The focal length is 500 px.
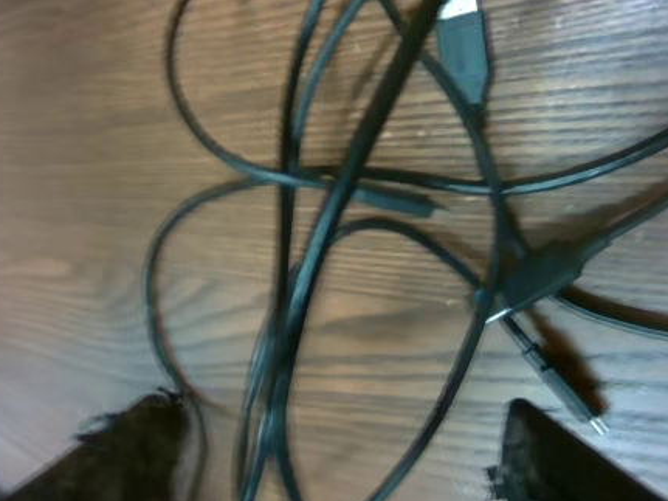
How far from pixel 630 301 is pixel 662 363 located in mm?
22

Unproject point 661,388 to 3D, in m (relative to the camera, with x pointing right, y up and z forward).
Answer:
(0.107, -0.045, 0.162)

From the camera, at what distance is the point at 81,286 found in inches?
13.61

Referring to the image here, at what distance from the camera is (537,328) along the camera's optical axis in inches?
7.08

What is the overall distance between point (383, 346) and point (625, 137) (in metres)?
0.124

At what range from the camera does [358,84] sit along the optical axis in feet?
0.636

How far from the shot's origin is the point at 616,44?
0.474 feet

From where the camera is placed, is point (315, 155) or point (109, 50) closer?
point (315, 155)

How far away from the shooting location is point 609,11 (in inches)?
5.65

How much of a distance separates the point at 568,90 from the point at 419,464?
166 millimetres

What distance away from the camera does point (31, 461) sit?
0.475 m

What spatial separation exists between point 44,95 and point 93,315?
146 mm

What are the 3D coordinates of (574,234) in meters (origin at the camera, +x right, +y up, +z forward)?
(0.080, 0.005, 0.165)

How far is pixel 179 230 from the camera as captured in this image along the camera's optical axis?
275mm

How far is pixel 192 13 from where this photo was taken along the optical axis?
231mm

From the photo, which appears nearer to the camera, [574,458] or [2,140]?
[574,458]

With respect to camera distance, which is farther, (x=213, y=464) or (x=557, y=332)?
(x=213, y=464)

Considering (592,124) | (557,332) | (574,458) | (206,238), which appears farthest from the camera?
(206,238)

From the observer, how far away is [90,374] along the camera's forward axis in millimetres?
370

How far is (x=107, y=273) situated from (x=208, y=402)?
0.346 feet

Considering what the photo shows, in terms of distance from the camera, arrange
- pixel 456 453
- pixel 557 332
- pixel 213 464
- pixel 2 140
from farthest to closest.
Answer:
1. pixel 2 140
2. pixel 213 464
3. pixel 456 453
4. pixel 557 332

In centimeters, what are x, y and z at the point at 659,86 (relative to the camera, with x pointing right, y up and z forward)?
(9.5, 4.8, 14.1)

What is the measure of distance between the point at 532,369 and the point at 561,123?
8.9 centimetres
